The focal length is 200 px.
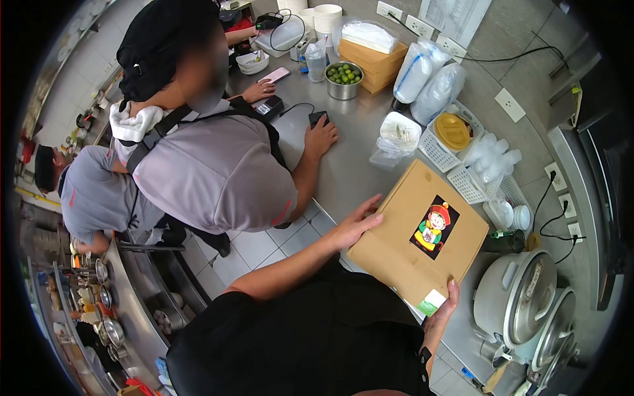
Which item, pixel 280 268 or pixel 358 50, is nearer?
pixel 280 268

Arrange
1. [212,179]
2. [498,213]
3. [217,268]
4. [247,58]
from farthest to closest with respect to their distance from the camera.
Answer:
1. [217,268]
2. [247,58]
3. [498,213]
4. [212,179]

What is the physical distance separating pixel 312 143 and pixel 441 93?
0.472 metres

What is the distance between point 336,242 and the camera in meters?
0.395

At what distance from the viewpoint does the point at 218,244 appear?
4.631ft

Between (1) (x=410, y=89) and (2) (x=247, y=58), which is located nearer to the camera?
(1) (x=410, y=89)

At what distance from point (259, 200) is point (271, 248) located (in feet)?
4.255

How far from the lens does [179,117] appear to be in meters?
0.264

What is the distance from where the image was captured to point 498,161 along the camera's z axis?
535 mm

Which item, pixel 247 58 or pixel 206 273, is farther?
pixel 206 273

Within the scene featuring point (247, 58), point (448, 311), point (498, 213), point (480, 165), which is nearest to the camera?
point (448, 311)

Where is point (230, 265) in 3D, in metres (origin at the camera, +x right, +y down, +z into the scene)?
(-0.809, 0.556, 1.544)

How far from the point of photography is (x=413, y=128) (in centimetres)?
70.3

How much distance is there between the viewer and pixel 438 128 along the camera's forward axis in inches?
22.52

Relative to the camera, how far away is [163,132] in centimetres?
24.0

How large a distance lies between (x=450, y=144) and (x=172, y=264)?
2.050 meters

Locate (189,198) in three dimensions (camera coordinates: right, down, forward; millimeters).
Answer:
(-225, -3, 283)

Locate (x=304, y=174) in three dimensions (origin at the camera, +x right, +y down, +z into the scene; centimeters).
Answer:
(-5.9, -7.4, 57.0)

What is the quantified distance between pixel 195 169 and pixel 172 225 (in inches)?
67.45

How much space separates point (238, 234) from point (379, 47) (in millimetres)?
1643

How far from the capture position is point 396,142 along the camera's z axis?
0.694 m

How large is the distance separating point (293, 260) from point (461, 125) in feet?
2.348

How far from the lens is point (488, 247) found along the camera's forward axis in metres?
0.613
